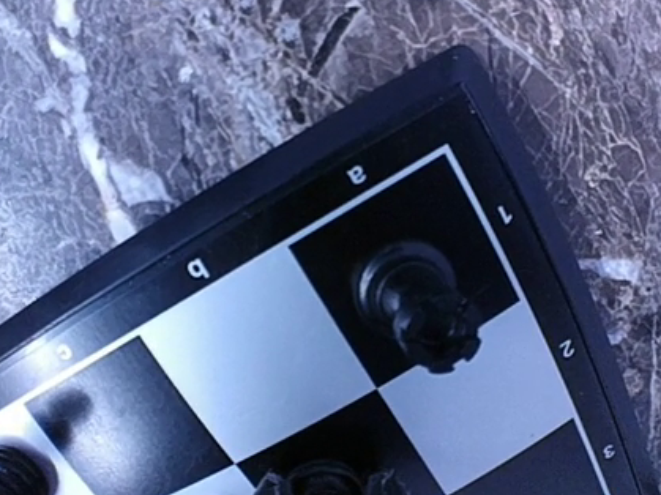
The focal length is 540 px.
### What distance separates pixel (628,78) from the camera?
Approx. 10.7 centimetres.

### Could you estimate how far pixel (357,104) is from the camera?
Approx. 9.0 centimetres.

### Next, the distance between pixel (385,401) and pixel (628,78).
Approx. 9.0 centimetres.

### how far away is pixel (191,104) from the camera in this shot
Approx. 10.2 centimetres.

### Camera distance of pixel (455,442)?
Approx. 10.2 centimetres.

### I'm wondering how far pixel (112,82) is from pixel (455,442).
Approx. 10.0 centimetres.

